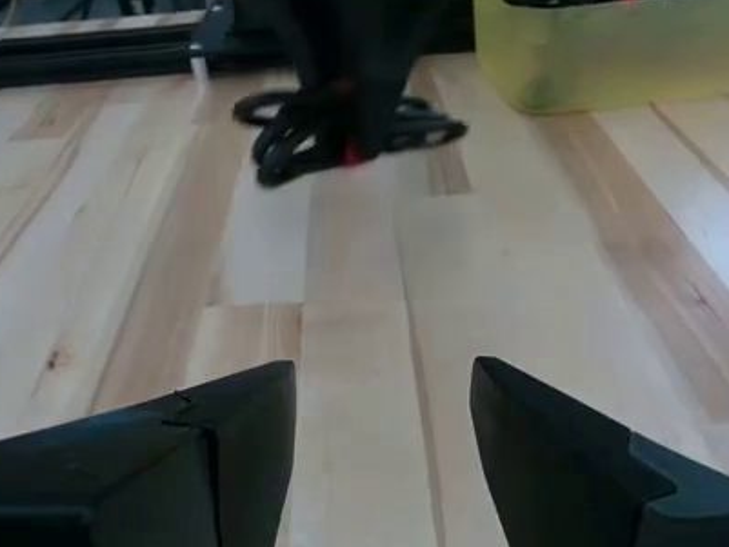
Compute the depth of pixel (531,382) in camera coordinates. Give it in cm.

9.4 cm

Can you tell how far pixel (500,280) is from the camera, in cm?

26.1 cm

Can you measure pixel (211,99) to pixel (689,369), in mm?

357 mm

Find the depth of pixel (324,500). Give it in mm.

182 mm

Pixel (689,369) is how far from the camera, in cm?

21.9 cm

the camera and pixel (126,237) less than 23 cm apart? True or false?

false

